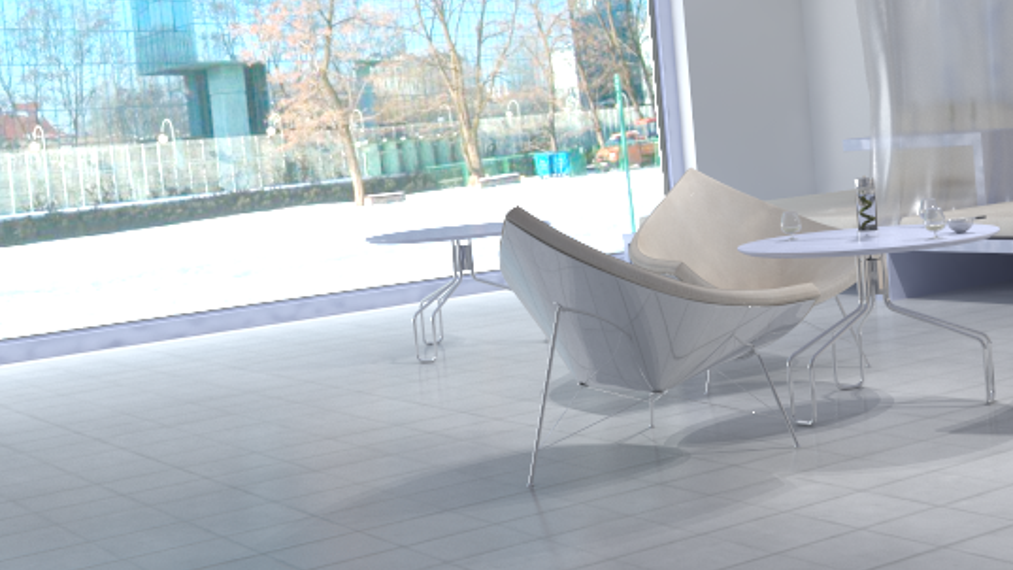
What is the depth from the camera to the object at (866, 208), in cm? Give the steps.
Edge pixels: (864, 175), (867, 234)
True size parallel to the image plane ≈ 18.6 cm
Size in pixels = √((867 - 864)² + (234 - 175)²) = 59 px
Focal length ≈ 1670 px
Depth = focal length × true size / size in pixels = 1670 × 18.6 / 59 = 526.5 cm
